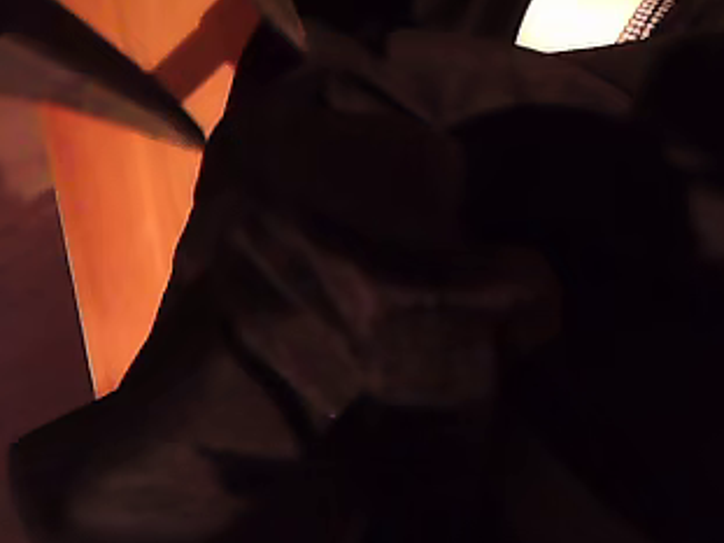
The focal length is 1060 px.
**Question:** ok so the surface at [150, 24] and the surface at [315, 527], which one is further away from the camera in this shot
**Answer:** the surface at [150, 24]

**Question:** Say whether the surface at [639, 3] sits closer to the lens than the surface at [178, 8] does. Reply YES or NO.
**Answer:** YES

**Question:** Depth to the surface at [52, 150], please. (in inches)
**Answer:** approximately 16.6 inches

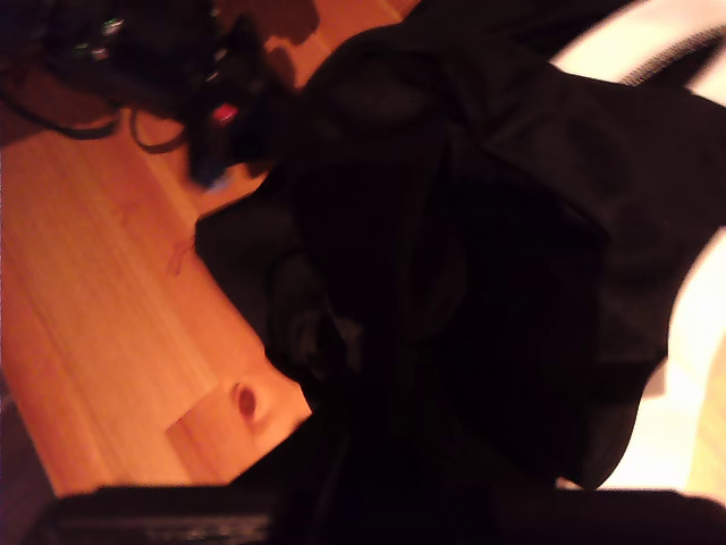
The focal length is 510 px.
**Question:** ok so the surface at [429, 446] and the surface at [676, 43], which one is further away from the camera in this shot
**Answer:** the surface at [676, 43]

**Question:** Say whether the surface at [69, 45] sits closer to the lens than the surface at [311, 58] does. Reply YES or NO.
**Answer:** YES

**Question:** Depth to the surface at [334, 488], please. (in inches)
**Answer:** approximately 3.3 inches

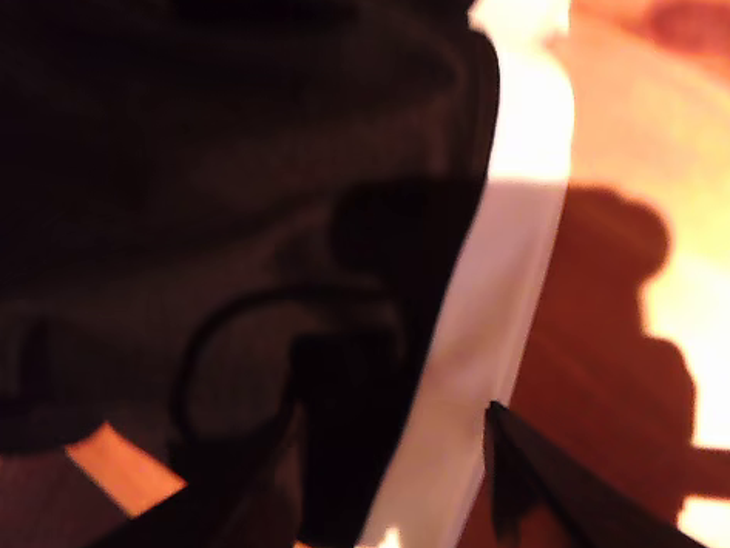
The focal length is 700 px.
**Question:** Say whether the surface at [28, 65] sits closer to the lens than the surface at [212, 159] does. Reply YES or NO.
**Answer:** NO

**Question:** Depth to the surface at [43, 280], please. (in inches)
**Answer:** approximately 10.2 inches

